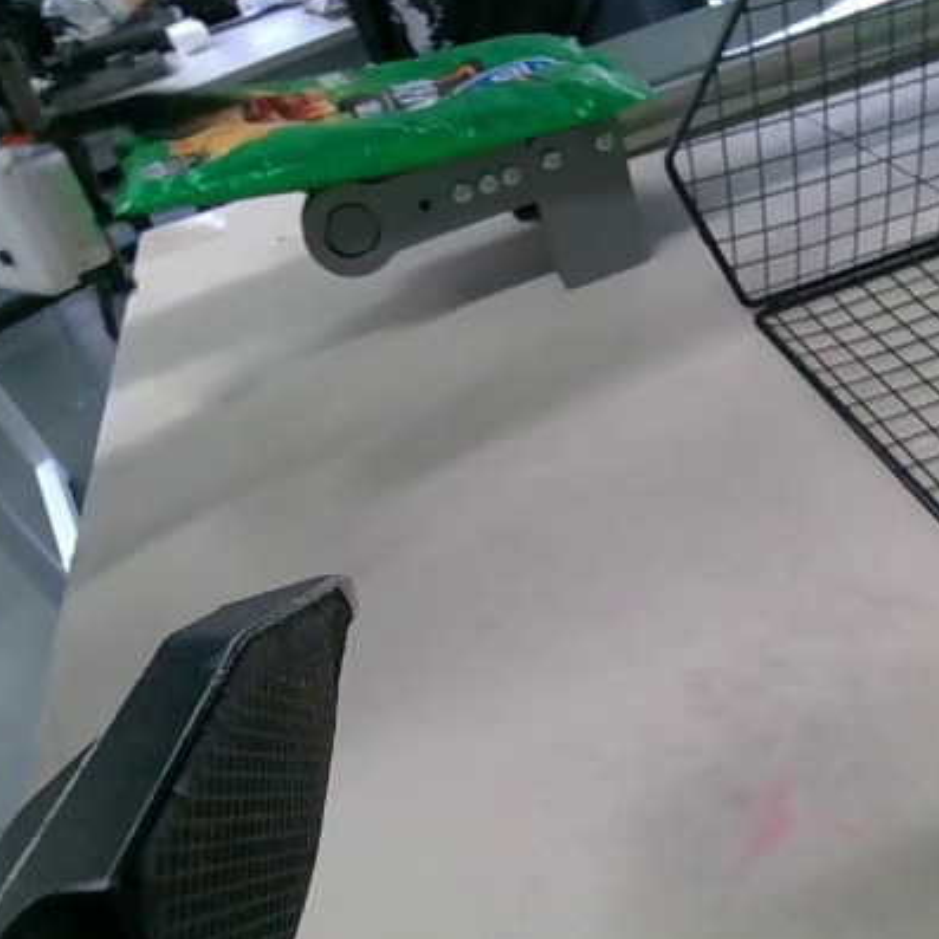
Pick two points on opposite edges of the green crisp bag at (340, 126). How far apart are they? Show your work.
True size ≈ 19.6 cm
Opposite edges: (125, 167), (623, 73)
Apparent size = √((623 - 125)² + (167 - 73)²) = 507 px
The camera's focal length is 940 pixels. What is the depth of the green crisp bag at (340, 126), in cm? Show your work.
Distance from the camera = focal length × true size / apparent size = 940 × 19.6 / 507 = 36.3 cm
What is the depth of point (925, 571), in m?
0.249
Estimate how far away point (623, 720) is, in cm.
23.5
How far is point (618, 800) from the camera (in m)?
0.218
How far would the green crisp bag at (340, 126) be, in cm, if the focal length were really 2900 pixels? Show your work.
Distance from the camera = focal length × true size / apparent size = 2900 × 19.6 / 507 = 112.1 cm
